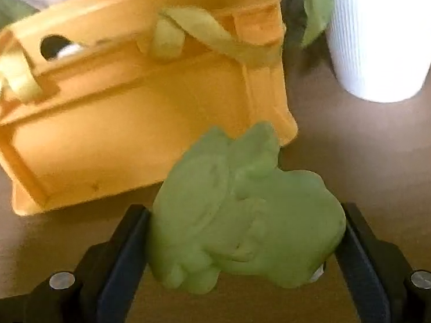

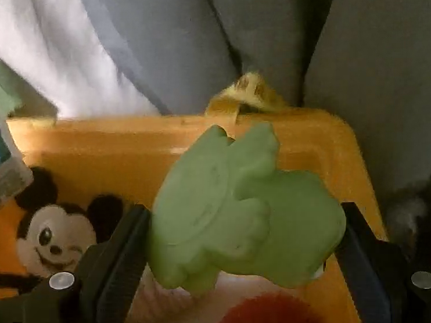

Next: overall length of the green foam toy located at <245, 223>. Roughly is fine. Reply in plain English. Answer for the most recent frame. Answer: The actual length of the green foam toy located at <245, 223> is close to 57 mm.
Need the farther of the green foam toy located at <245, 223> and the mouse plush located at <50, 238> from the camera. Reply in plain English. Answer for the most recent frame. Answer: Between the green foam toy located at <245, 223> and the mouse plush located at <50, 238>, the greater distance from the camera belongs to the mouse plush.
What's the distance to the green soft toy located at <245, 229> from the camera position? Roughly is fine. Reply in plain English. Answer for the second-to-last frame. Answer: The estimated depth of the green soft toy located at <245, 229> from the camera is 89 mm.
